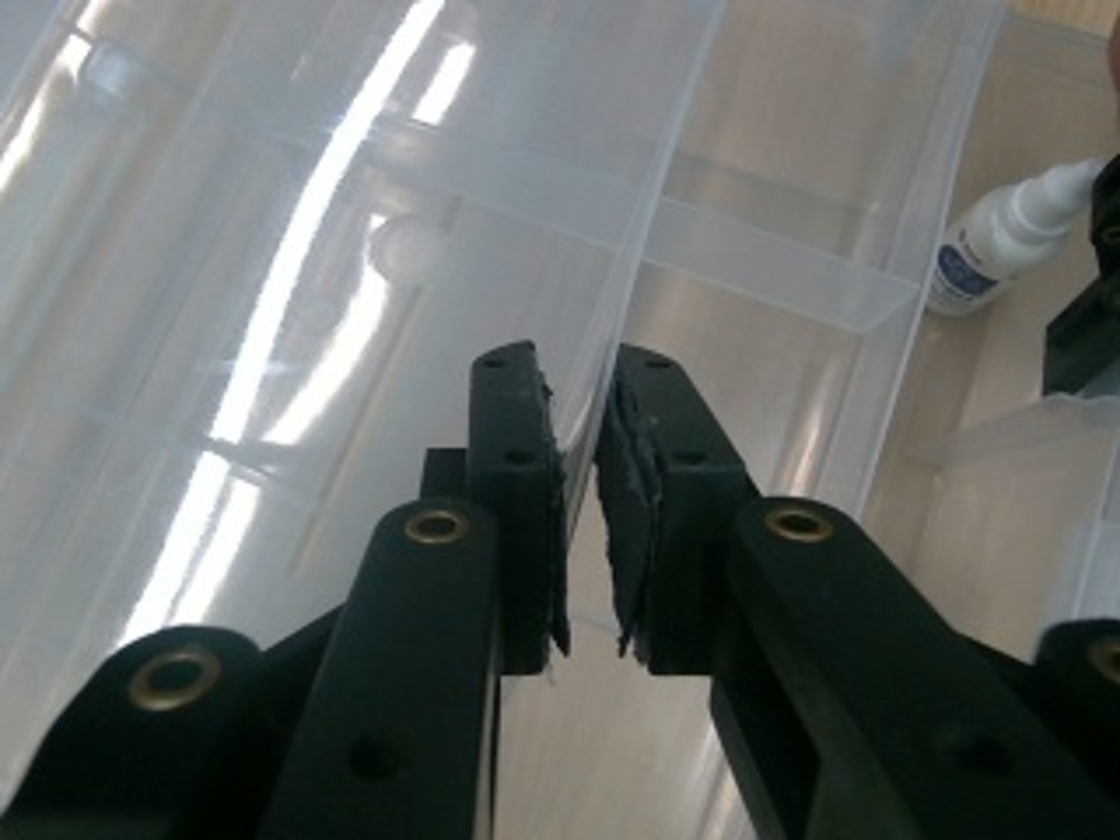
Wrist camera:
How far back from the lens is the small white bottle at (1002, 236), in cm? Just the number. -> 24.7
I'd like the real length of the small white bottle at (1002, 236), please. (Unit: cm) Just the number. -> 7.4
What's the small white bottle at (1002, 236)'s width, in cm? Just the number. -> 2.7
